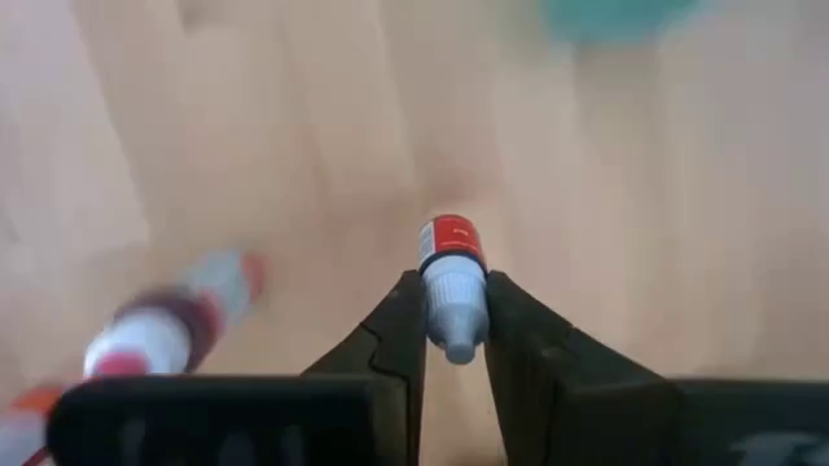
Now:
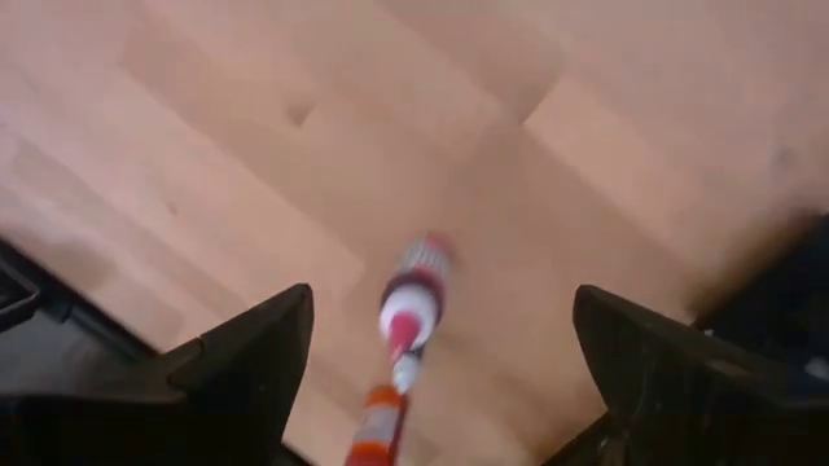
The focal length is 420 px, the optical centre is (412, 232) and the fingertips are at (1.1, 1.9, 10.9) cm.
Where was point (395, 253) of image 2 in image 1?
[196, 249]
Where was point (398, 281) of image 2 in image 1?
[159, 300]
